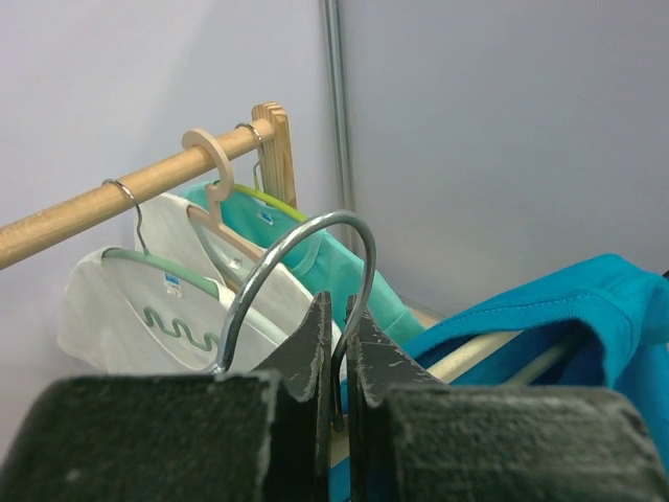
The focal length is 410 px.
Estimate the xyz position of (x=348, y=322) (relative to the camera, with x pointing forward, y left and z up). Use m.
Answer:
(0.114, -0.002, -0.020)

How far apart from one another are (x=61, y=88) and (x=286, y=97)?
40.0 cm

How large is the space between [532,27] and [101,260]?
0.661 meters

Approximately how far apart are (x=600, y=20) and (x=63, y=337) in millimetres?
867

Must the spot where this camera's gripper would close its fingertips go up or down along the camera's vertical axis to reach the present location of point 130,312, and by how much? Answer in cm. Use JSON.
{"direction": "down", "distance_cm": 5.1}

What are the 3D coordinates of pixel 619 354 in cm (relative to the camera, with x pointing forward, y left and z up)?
(15.4, -10.6, -3.9)

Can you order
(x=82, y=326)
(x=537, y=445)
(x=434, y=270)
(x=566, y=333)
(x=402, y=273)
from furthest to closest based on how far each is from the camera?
(x=402, y=273), (x=434, y=270), (x=82, y=326), (x=566, y=333), (x=537, y=445)

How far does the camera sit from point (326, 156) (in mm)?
971

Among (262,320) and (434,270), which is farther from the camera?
(434,270)

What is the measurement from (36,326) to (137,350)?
0.792 feet

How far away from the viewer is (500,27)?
62.7 centimetres

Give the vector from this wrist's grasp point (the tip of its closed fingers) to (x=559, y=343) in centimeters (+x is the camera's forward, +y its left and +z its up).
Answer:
(1.7, -8.9, -1.9)

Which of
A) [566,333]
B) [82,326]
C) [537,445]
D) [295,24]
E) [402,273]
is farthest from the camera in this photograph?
[402,273]

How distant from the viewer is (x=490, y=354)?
0.498 feet

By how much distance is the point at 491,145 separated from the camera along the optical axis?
72.4 centimetres

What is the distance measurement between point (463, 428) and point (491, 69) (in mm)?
746

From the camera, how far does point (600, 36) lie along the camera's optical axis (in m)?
0.546

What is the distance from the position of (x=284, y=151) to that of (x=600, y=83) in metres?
0.457

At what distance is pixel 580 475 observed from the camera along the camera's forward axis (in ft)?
0.096

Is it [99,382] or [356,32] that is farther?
[356,32]

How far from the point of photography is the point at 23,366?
615mm

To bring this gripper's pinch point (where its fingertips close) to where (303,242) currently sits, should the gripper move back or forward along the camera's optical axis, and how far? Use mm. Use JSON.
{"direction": "forward", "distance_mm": 337}

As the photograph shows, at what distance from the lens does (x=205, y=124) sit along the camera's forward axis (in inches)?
28.00

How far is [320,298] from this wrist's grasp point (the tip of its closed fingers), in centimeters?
1.3

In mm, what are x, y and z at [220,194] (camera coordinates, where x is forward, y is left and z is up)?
(438, 129, 62)

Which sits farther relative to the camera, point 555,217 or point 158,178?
point 555,217

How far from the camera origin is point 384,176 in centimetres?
93.7
